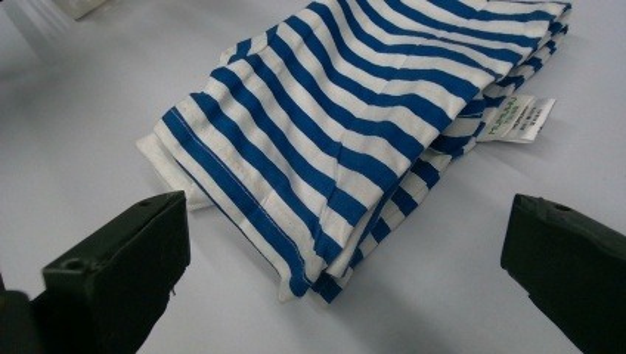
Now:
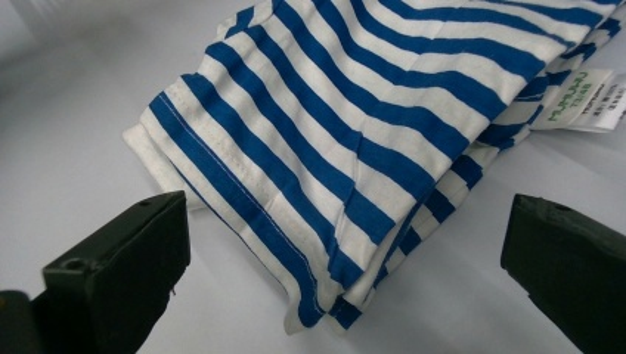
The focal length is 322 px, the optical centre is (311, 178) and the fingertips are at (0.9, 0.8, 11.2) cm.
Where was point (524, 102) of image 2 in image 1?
[468, 119]
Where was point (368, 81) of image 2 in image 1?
[346, 102]
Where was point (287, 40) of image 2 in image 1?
[279, 67]
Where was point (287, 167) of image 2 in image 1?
[279, 170]
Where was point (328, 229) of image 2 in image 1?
[313, 220]
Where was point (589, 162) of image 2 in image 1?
[521, 167]
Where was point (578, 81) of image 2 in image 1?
[510, 104]
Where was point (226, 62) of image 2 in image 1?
[228, 84]
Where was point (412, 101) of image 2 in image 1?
[381, 116]
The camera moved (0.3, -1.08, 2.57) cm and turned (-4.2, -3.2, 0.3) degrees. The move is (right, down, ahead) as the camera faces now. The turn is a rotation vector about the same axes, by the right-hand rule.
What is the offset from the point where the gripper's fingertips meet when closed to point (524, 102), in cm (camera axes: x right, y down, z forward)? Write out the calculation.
In image 1: (468, 119)
Lens distortion: small
Without the rotation = (468, 119) rotated by (4.2, 3.2, -0.3) degrees = (493, 91)
Parallax in x = 493 − 524 = -31 px
Pixels from centre = 493 − 311 = 182 px
Depth = (focal length × move right − pixels from centre × move ahead) / parallax = (322 × 0.3 − 182 × 2.57) / (-31) = (96.6 − 467.74) / (-31) = -371.14 / (-31) = 12.0 cm
Right of the camera = (x − centre x) × depth / focal length = (524 − 311) × 12.0 / 322 = 7.9 cm
Down from the camera = (y − centre y) × depth / focal length = (102 − 178) × 12.0 / 322 = -2.8 cm
From the fingertips = (right, down, depth) − fingertips = (7.9, -2.8, 12.0) − (0.9, 0.8, 11.2) = (7.0, -3.6, 0.8) cm
Between the fingers? no
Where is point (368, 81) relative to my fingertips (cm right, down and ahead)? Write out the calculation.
In image 1: (346, 102)
Lens distortion: small
Without the rotation = (346, 102) rotated by (4.2, 3.2, -0.3) degrees = (365, 76)
Parallax in y = 76 − 81 = -5 px, too small to triangulate
Estimated depth ≈ 14.5 cm
Right of the camera = (x − centre x) × depth / focal length = (368 − 311) × 14.5 / 322 = 2.6 cm
Down from the camera = (y − centre y) × depth / focal length = (81 − 178) × 14.5 / 322 = -4.4 cm
From the fingertips = (right, down, depth) − fingertips = (2.6, -4.4, 14.5) − (0.9, 0.8, 11.2) = (1.7, -5.2, 3.3) cm
Between the fingers? no
